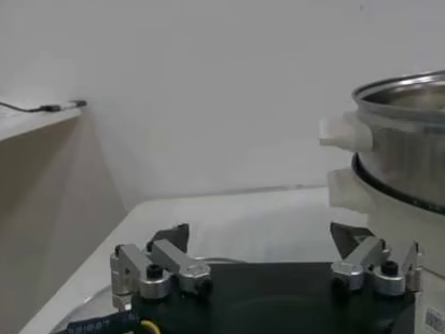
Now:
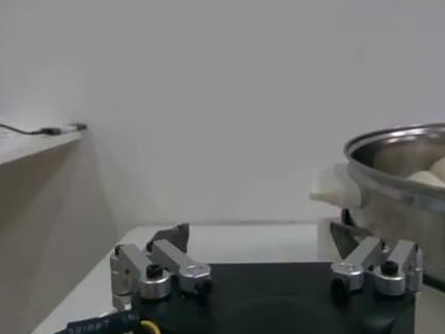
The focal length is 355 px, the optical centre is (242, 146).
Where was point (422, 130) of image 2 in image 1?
[432, 78]
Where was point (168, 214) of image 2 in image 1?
[175, 187]
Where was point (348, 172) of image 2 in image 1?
[358, 117]
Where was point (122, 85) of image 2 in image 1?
[118, 58]
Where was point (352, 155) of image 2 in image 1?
[362, 99]
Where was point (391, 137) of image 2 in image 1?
[400, 86]
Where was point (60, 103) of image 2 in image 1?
[57, 81]
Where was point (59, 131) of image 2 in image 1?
[59, 108]
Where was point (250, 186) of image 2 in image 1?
[254, 154]
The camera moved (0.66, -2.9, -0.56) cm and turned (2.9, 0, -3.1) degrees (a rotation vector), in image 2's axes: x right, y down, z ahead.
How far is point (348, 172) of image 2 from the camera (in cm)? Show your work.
Same point in image 1: (358, 117)
Lens distortion: small
Without the rotation = (358, 117) rotated by (-2.9, 0, 3.1) degrees = (359, 141)
Disparity in y = 141 - 172 = -31 px
Pixels from centre = 141 - 146 = -5 px
Depth = (focal length * move down - pixels from centre * move ahead) / disparity = (355 * (-2.9) - (-5) * (-0.56)) / (-31) = (-1029.5 - 2.8) / (-31) = -1032.3 / (-31) = 33.3 cm
